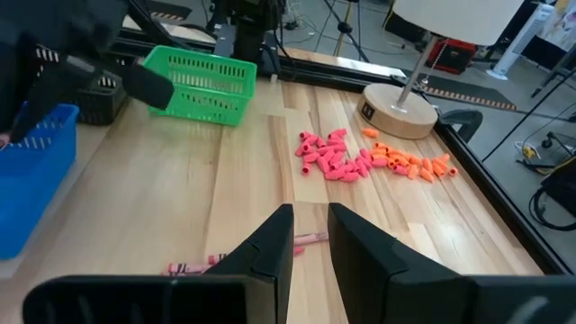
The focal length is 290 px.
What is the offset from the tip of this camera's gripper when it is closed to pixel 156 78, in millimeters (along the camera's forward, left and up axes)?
(135, 121, 90)

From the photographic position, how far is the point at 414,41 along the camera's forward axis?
386.4 centimetres

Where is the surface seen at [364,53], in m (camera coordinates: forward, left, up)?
(3.270, -0.878, 1.239)

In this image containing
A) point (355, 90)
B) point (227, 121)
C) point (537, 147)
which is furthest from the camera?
point (537, 147)

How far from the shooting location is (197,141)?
0.381m

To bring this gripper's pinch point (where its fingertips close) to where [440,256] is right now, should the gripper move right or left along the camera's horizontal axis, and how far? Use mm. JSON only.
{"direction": "right", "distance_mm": 162}

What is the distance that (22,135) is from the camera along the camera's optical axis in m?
0.230

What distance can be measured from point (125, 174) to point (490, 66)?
4.656 meters

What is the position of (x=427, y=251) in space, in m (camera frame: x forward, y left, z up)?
(0.327, -0.159, -0.099)

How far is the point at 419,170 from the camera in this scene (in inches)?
17.14

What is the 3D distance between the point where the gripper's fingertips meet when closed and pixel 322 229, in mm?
218

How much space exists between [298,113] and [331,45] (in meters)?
3.064

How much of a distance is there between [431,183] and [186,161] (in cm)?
34.1

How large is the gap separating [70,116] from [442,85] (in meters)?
3.481

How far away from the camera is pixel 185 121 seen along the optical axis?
0.406m

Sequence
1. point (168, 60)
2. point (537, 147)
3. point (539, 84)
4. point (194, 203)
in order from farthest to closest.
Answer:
1. point (539, 84)
2. point (537, 147)
3. point (168, 60)
4. point (194, 203)

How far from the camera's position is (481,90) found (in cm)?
327.5

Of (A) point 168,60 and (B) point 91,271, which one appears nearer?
(B) point 91,271

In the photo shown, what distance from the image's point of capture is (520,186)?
6.531 feet

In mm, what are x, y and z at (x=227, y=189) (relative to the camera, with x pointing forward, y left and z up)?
(331, 67, -29)

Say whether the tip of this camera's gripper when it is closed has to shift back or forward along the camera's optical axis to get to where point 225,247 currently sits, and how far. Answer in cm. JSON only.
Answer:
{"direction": "forward", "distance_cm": 16.8}

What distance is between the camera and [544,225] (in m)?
1.700

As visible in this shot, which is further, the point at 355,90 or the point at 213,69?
the point at 355,90

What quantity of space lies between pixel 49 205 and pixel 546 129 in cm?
384.6

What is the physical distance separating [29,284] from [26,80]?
0.510 feet

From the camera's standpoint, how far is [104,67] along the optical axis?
0.767 feet

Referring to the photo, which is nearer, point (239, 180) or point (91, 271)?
point (91, 271)
